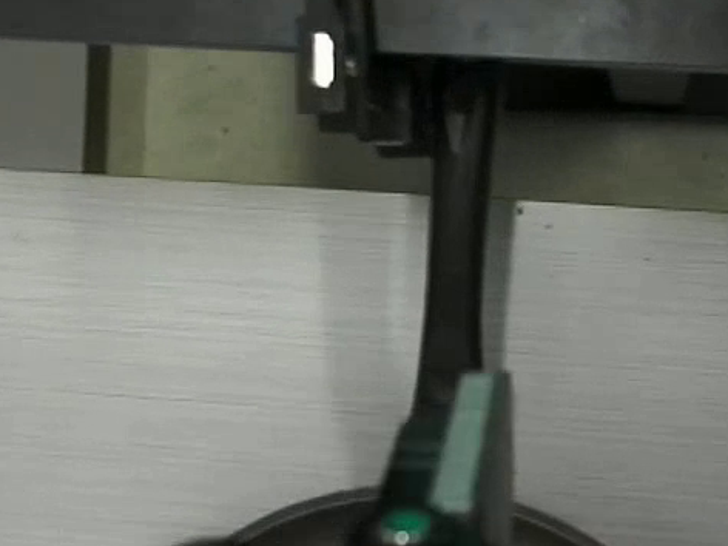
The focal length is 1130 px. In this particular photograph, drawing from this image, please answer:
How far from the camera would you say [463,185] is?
0.509 m

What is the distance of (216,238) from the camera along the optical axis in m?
0.633

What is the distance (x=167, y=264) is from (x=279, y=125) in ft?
3.235

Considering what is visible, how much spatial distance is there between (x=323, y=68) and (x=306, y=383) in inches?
10.07

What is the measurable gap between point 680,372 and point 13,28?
1.088ft

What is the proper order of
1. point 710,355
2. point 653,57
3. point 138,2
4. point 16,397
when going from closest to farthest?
point 653,57 → point 138,2 → point 710,355 → point 16,397

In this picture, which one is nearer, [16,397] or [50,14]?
[50,14]

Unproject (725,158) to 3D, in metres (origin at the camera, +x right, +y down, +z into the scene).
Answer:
(0.433, -0.141, 1.316)

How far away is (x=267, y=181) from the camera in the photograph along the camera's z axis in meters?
1.617

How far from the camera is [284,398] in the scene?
2.056ft

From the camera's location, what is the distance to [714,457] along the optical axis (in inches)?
21.40

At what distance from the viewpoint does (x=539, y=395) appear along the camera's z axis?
576 millimetres

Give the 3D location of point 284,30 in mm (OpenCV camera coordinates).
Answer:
(-29, -93, 451)

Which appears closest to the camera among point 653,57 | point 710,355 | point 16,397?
point 653,57

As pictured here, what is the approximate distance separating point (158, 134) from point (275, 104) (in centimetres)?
17.3

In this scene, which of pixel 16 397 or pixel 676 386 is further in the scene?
pixel 16 397

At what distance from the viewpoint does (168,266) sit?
2.097 ft

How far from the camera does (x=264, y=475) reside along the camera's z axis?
630 millimetres

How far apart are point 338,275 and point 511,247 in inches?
3.78

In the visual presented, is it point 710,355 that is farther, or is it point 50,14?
point 710,355

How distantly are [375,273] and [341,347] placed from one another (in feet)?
0.144

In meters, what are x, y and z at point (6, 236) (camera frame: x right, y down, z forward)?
(-0.186, -0.019, 0.662)

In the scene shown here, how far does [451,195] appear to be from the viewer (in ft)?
1.676
